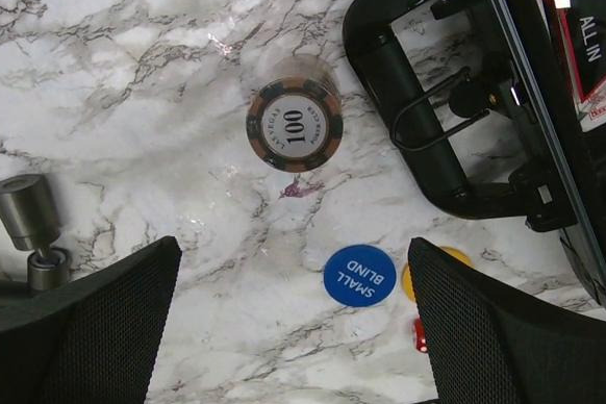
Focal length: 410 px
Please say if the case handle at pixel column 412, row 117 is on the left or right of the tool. right
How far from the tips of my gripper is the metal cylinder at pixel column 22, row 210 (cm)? 18.6 centimeters
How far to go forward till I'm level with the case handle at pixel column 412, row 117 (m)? 0.081 meters
